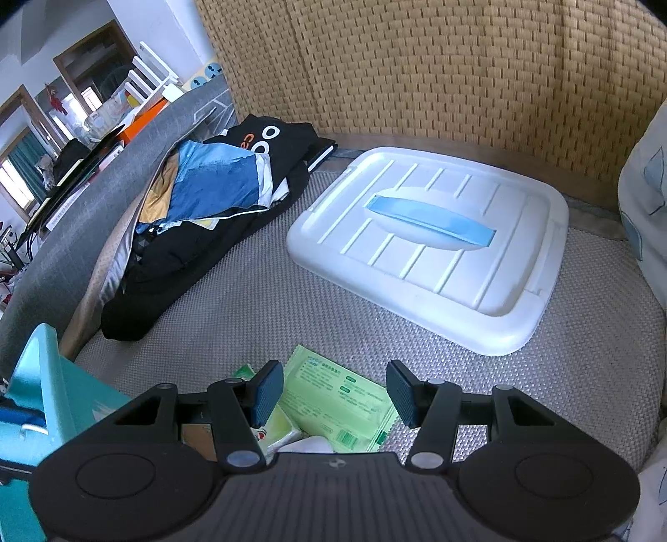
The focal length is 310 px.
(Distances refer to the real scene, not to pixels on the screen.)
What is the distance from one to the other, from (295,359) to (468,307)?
14.8cm

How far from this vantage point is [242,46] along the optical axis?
0.37 m

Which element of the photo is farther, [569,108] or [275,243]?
[275,243]

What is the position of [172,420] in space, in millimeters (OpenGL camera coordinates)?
(-41, -31, -67)

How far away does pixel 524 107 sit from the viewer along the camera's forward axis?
0.776 ft

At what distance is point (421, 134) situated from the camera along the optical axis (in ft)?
1.14

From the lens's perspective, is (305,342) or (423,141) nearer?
(305,342)

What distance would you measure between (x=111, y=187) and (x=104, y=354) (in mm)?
249

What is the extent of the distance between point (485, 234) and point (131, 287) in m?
0.45

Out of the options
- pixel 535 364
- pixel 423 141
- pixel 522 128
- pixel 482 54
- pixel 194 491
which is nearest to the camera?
pixel 194 491

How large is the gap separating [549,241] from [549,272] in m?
0.03

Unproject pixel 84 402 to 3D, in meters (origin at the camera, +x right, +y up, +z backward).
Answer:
(-0.167, -0.070, -0.149)

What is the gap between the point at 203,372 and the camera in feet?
0.95

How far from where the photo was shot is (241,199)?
0.38m

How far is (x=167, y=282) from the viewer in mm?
367

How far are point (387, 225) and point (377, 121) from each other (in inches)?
7.26

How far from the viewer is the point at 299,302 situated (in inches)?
11.67

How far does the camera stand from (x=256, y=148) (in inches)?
15.81

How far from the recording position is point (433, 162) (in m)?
0.32

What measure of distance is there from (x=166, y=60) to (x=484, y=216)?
721 mm

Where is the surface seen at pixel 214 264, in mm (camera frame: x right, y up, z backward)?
(-151, 41, -374)

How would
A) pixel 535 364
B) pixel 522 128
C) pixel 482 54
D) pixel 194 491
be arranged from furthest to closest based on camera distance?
pixel 522 128, pixel 482 54, pixel 535 364, pixel 194 491

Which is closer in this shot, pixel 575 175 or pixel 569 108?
pixel 569 108
